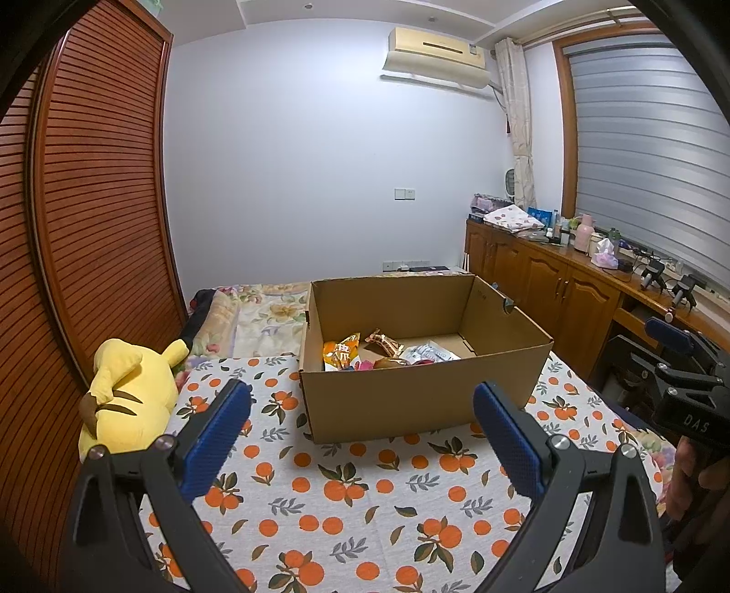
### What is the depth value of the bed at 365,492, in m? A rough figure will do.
Approx. 0.25 m

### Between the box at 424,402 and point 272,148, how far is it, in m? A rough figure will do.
Approx. 2.01 m

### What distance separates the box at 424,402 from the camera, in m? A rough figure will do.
Approx. 0.29 m

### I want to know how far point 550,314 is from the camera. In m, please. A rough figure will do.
Approx. 1.40 m

